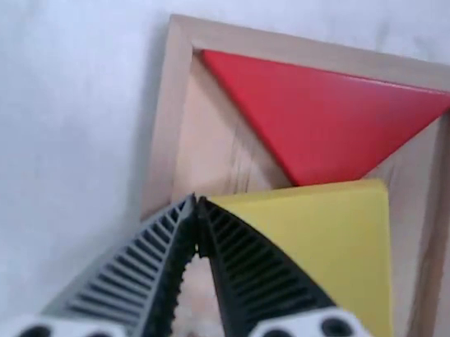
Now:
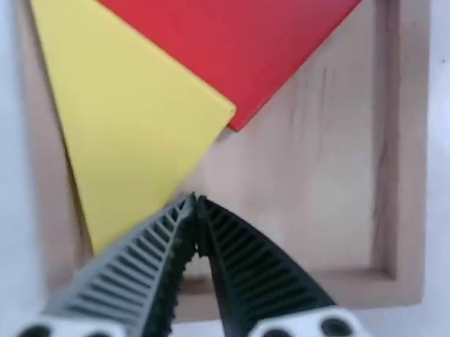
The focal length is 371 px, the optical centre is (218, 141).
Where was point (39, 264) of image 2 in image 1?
hidden
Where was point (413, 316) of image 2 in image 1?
out of view
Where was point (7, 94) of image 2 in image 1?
[129, 140]
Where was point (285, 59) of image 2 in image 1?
[364, 155]
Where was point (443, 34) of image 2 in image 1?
out of view
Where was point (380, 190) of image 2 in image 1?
[423, 280]
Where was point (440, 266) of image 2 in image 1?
out of view
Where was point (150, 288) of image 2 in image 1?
on the gripper
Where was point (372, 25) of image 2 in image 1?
[435, 139]
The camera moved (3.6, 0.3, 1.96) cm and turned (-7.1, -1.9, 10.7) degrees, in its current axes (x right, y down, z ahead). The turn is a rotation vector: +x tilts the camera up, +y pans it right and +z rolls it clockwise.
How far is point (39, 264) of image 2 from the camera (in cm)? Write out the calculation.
Match in image 1: hidden, so can't triangulate
Depth: about 12.2 cm
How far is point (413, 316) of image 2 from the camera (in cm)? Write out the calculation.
Match in image 1: out of view, so can't triangulate
Depth: about 13.4 cm
